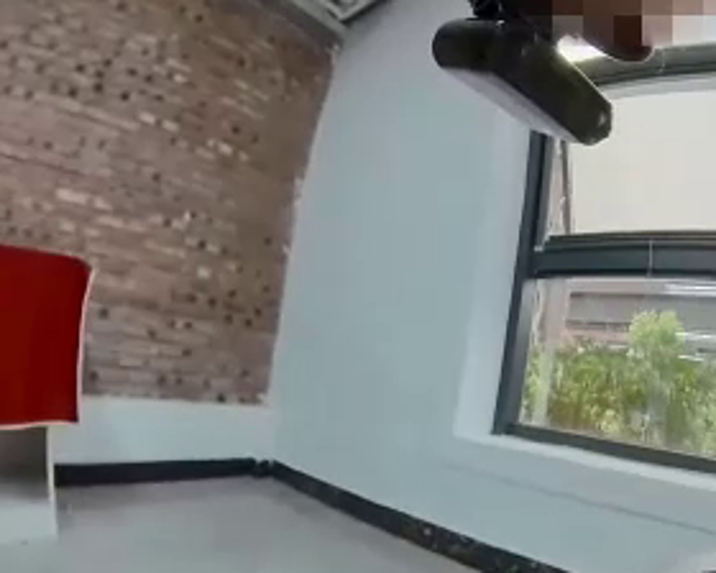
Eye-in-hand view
1. how far away is the spot at pixel (231, 515) from the brick wall at (172, 134)
Give it in m. No need to be exact.
Approx. 1.6 m.
2. What's the as-the-crow-flies distance from the spot at pixel (190, 118) to the spot at pixel (648, 111)? Give it in m. No need to be exact.
Approx. 1.9 m.
3. In this picture, how far from the camera is the brick wall at (172, 134)? Give it in m. No need to be exact.
Approx. 1.8 m.
4. Is the spot at pixel (139, 231) further back in the scene than the spot at pixel (231, 515)? (Y/N)
Y.
